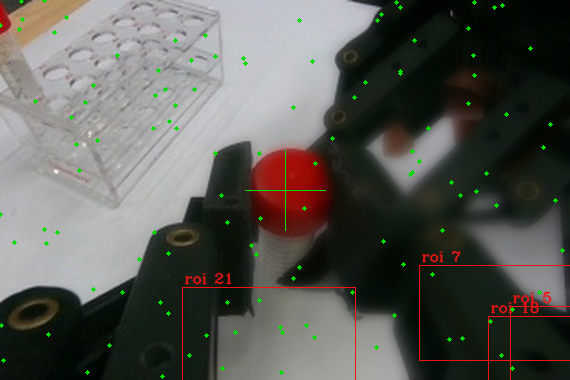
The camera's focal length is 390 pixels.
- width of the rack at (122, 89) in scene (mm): 105
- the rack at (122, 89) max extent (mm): 179
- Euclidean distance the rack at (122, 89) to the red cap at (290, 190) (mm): 204
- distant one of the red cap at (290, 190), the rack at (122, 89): rack
